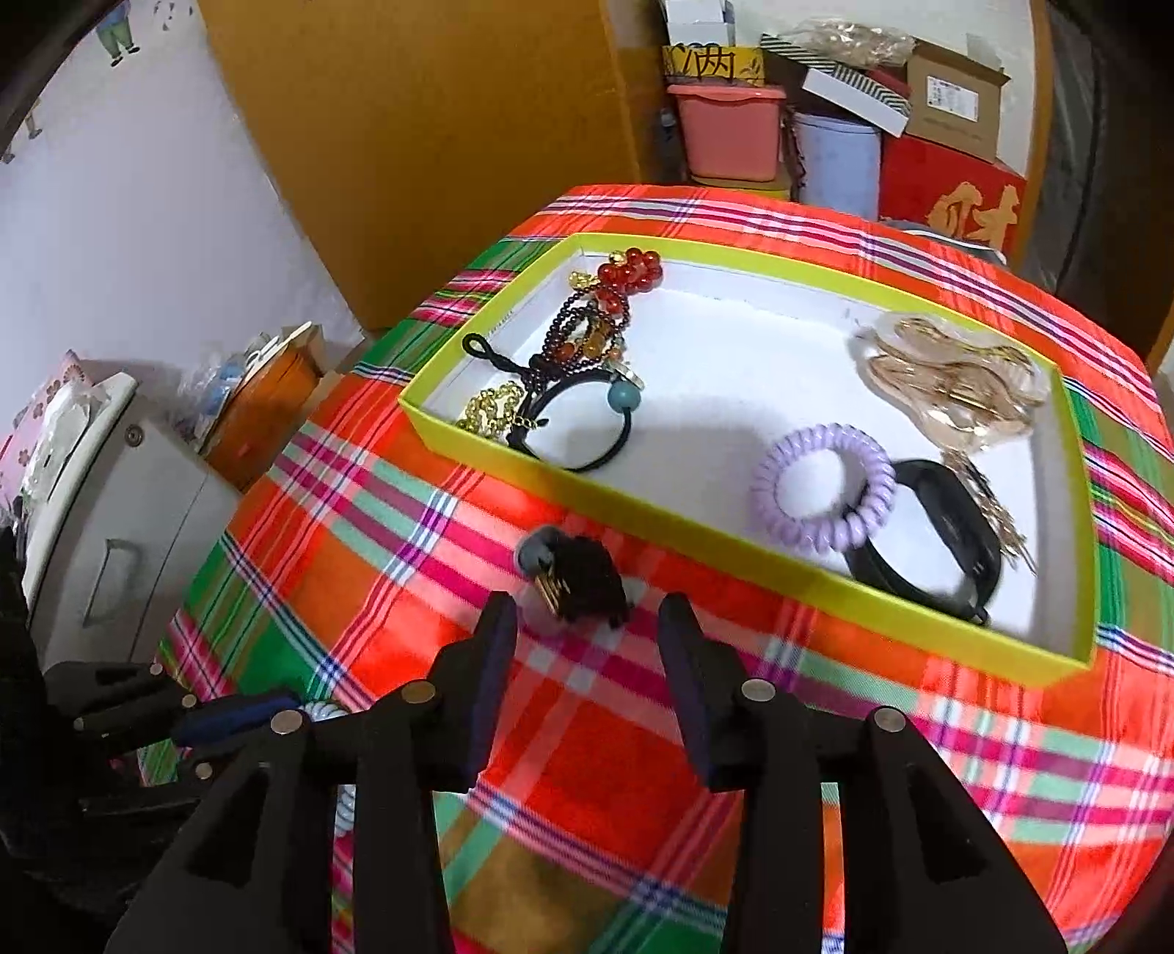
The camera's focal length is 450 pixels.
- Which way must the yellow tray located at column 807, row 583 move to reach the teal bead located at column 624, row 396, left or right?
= left
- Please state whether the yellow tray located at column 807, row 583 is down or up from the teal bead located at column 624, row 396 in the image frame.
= down
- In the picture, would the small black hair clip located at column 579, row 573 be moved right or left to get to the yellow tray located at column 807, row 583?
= right
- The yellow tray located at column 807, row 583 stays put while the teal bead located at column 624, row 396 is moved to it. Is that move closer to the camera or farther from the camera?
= closer
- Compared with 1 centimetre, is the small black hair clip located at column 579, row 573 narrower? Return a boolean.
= false
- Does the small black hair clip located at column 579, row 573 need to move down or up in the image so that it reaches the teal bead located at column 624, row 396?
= up
